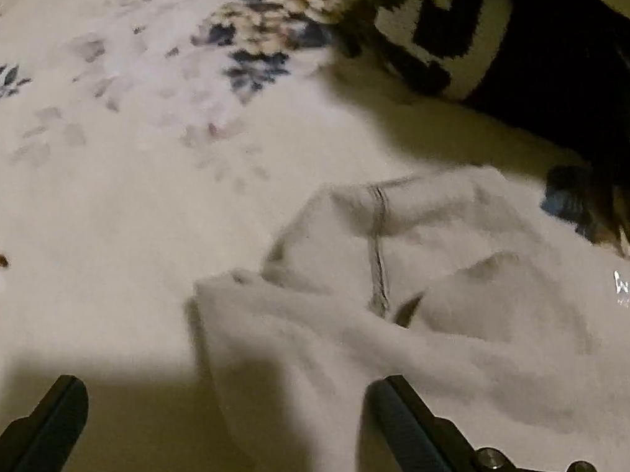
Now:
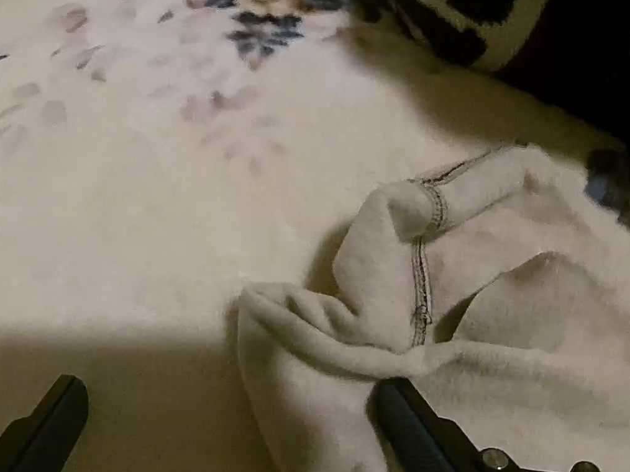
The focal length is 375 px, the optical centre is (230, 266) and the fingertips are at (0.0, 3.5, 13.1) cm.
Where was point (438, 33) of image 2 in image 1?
[408, 67]
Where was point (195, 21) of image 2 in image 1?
[197, 57]
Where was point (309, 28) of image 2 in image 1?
[295, 65]
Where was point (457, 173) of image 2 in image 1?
[407, 183]
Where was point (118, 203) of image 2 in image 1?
[128, 215]
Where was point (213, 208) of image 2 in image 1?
[204, 221]
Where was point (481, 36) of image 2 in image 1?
[445, 68]
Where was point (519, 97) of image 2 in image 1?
[484, 122]
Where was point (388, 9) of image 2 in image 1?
[367, 45]
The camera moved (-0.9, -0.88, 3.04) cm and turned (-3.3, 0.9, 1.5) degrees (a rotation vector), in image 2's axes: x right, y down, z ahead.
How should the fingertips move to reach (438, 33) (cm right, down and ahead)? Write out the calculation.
In image 1: (408, 67)
Lens distortion: too large to triangulate
Depth by eye ≈ 15.3 cm
Right of the camera ≈ 11.4 cm
Down from the camera ≈ -12.8 cm
From the fingertips = (right, down, depth) − fingertips = (11.4, -12.8, 15.3) − (0.0, 3.5, 13.1) = (11.4, -16.3, 2.2) cm
Would closing now pinch that exact spot? no
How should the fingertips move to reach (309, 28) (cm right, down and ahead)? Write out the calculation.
In image 1: (295, 65)
Lens distortion: too large to triangulate
Depth by eye ≈ 18.1 cm
Right of the camera ≈ 4.6 cm
Down from the camera ≈ -13.7 cm
From the fingertips = (right, down, depth) − fingertips = (4.6, -13.7, 18.1) − (0.0, 3.5, 13.1) = (4.6, -17.2, 5.0) cm
Would closing now pinch that exact spot? no
